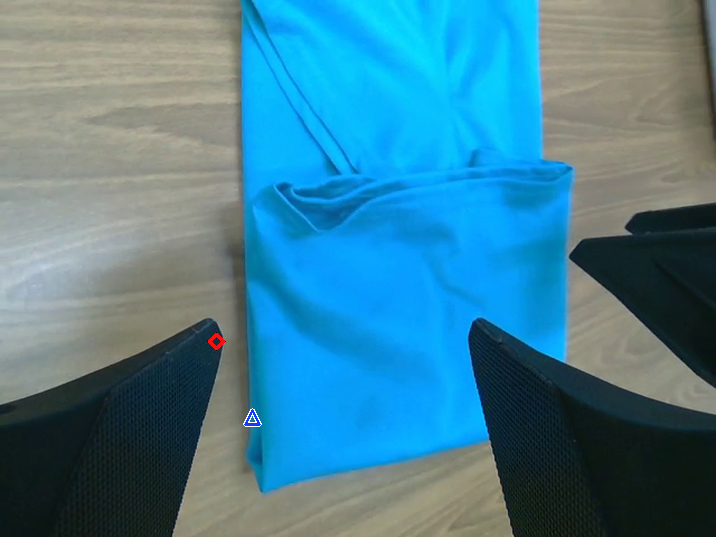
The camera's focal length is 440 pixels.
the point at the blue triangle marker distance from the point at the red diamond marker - 10.5 cm.
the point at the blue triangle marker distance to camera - 23.4 cm.
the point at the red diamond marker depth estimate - 14.5 cm.
